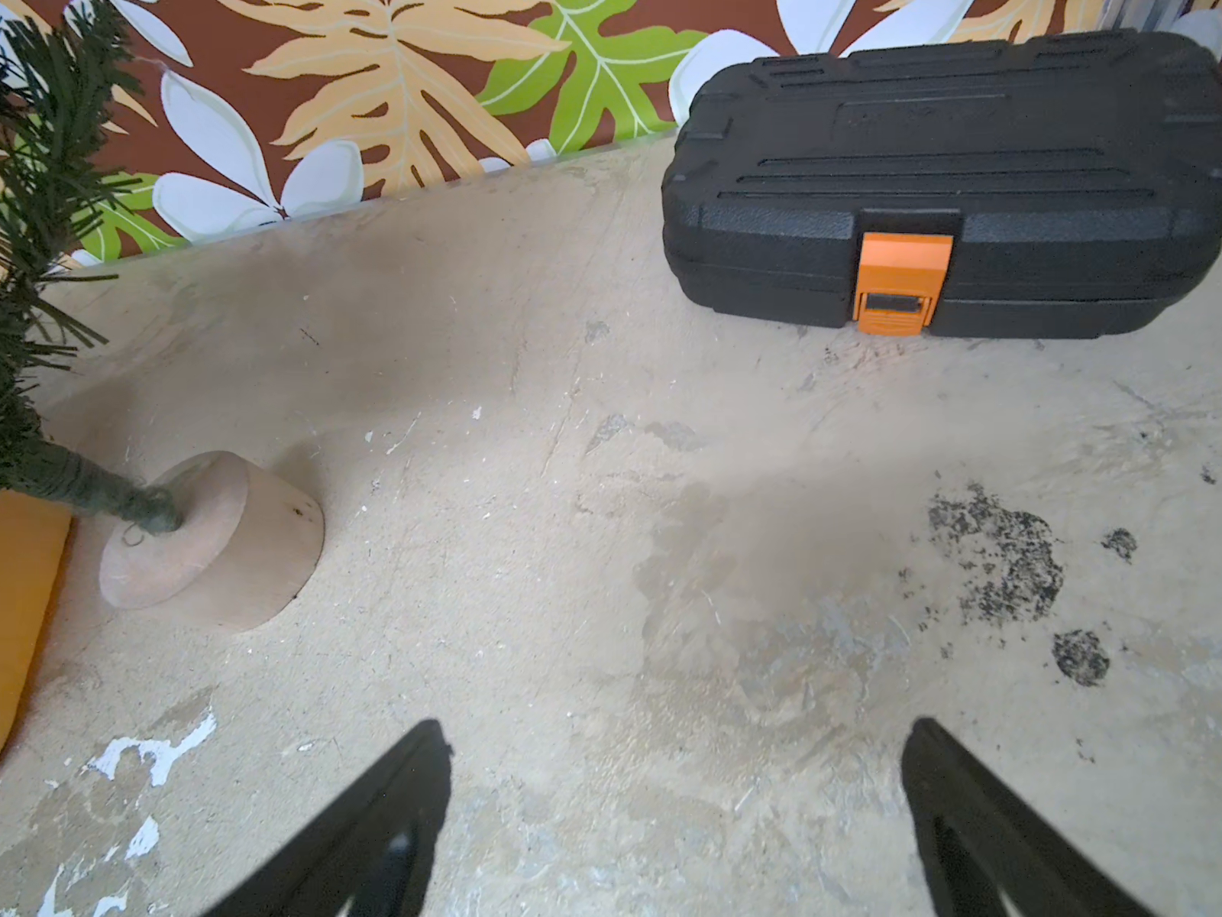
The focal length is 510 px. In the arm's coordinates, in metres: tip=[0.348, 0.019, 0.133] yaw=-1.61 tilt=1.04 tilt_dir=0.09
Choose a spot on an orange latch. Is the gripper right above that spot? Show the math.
Orange latch: at (902, 262)
Where the gripper would land: (739, 779)
Offset right in the picture: about 0.088 m
Offset up in the picture: about 0.185 m
Picture right, in the arm's axes = (cos(yaw), sin(yaw)) = (cos(-1.61), sin(-1.61)) = (-0.039, -0.999)
Picture up, in the arm's axes = (-sin(yaw), cos(yaw)) = (0.999, -0.039)
Move = offset right * picture right + offset up * picture up = 0.088 * (-0.039, -0.999) + 0.185 * (0.999, -0.039) = (0.181, -0.095) m
Target = tip + move = (0.348, 0.019) + (0.181, -0.095) = (0.529, -0.076) m
Length of the move = sqrt(0.181^2 + (-0.095)^2) = 0.204 m
Lined up (within 0.02 m)? 0.204 >= 0.02, so no
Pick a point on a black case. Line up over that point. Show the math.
Black case: at (1055, 150)
Where the gripper would land: (739, 779)
Offset right in the picture: about 0.155 m
Offset up in the picture: about 0.215 m
Picture right, in the arm's axes = (cos(yaw), sin(yaw)) = (cos(-1.61), sin(-1.61)) = (-0.039, -0.999)
Picture up, in the arm's axes = (-sin(yaw), cos(yaw)) = (0.999, -0.039)
Move = offset right * picture right + offset up * picture up = 0.155 * (-0.039, -0.999) + 0.215 * (0.999, -0.039) = (0.209, -0.163) m
Target = tip + move = (0.348, 0.019) + (0.209, -0.163) = (0.557, -0.144) m
Length of the move = sqrt(0.209^2 + (-0.163)^2) = 0.265 m
Lined up before moving (within 0.02 m)? 0.265 >= 0.02, so no
